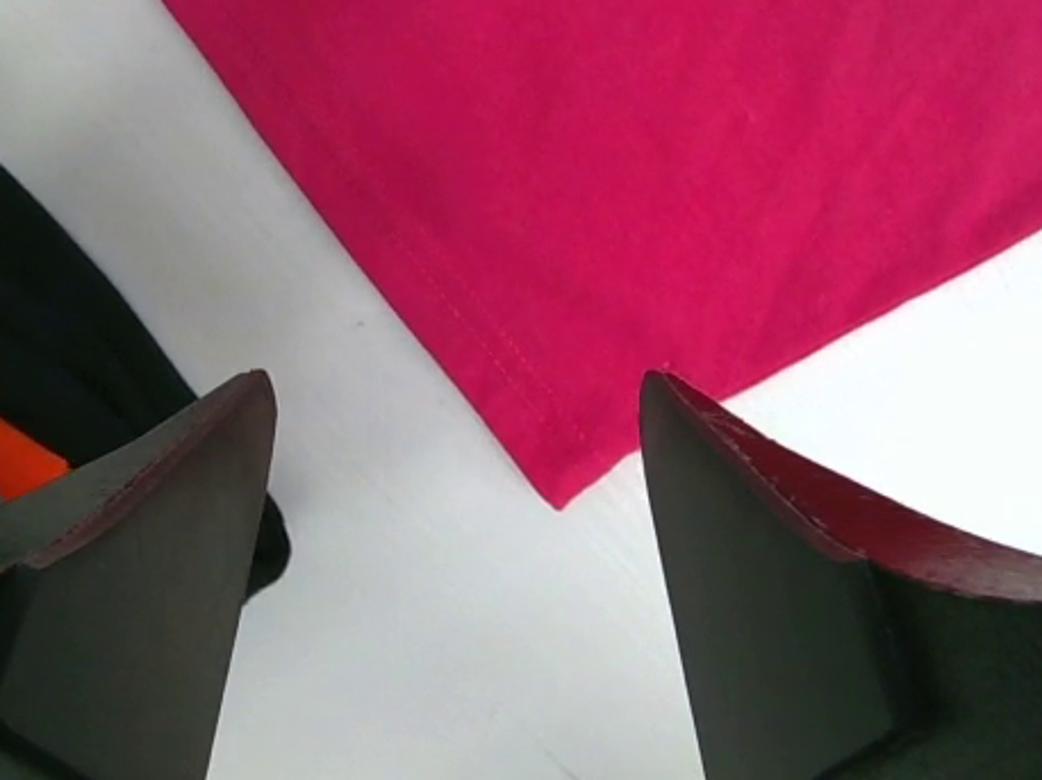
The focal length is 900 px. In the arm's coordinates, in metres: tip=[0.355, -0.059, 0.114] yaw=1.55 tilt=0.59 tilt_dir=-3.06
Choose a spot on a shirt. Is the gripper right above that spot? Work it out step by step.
Shirt: at (708, 28)
Going straight down, the gripper lands at: (482, 248)
Gap right in the picture ≈ 0.056 m
Gap up in the picture ≈ 0.057 m
Picture right, in the arm's axes = (cos(yaw), sin(yaw)) = (cos(1.55), sin(1.55)) = (0.021, 1.000)
Picture up, in the arm's axes = (-sin(yaw), cos(yaw)) = (-1.000, 0.021)
Move = gap right * picture right + gap up * picture up = 0.056 * (0.021, 1.000) + 0.057 * (-1.000, 0.021) = (-0.056, 0.057) m
Goal = tip + move = (0.355, -0.059) + (-0.056, 0.057) = (0.299, -0.002) m
Distance to move = sqrt((-0.056)^2 + 0.057^2) = 0.080 m
Lined up (within 0.02 m)? 0.080 >= 0.02, so no
